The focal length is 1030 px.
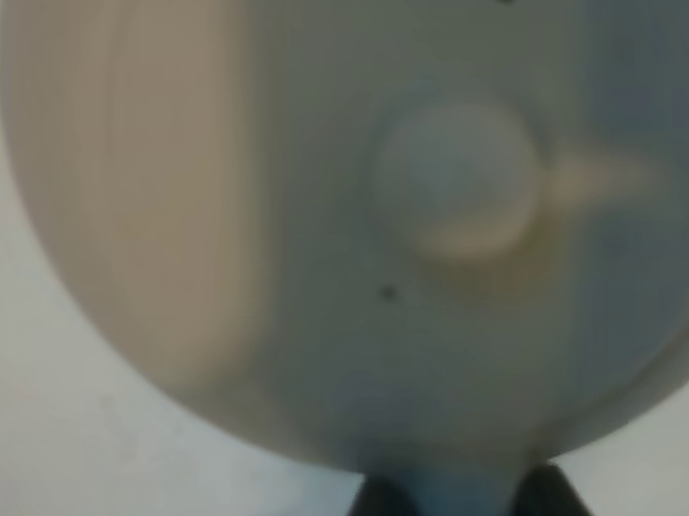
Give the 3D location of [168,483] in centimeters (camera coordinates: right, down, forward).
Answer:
(-4.5, 5.8, 26.9)

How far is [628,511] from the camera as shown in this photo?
320mm

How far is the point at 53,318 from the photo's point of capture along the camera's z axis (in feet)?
0.807

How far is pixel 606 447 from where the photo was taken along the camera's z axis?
30.8 centimetres

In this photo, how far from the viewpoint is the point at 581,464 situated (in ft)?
1.013

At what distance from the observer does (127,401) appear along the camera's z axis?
0.846 feet

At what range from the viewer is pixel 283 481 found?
279mm

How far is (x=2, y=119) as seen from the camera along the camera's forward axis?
0.728ft

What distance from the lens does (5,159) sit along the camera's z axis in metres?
0.230

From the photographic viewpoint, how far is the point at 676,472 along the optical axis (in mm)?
319

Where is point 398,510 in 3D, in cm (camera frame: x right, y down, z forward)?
(0.5, 2.6, 10.4)

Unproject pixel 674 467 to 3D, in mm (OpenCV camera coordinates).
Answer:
(103, 66, 318)

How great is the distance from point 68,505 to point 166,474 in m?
0.024
